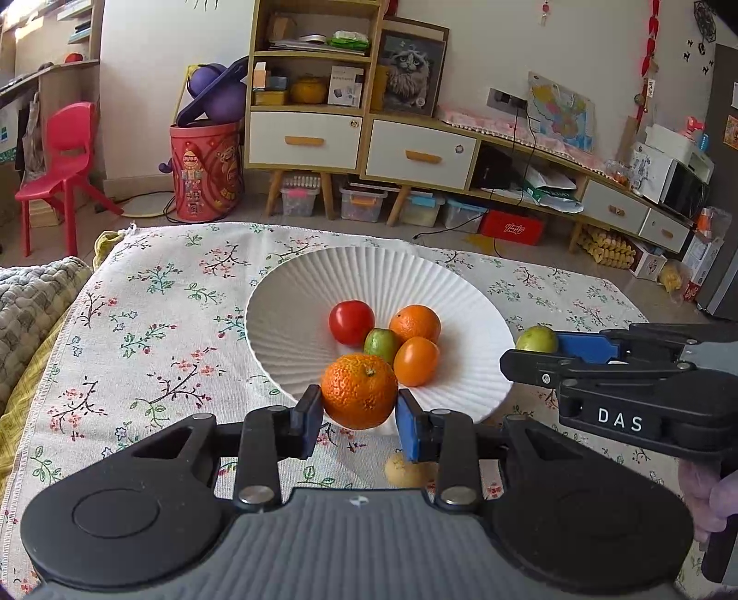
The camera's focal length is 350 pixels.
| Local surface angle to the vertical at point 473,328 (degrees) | 61 |
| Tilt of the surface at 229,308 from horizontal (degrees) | 0 |
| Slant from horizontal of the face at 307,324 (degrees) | 24 |
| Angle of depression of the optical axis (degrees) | 37 |
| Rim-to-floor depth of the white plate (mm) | 31 |
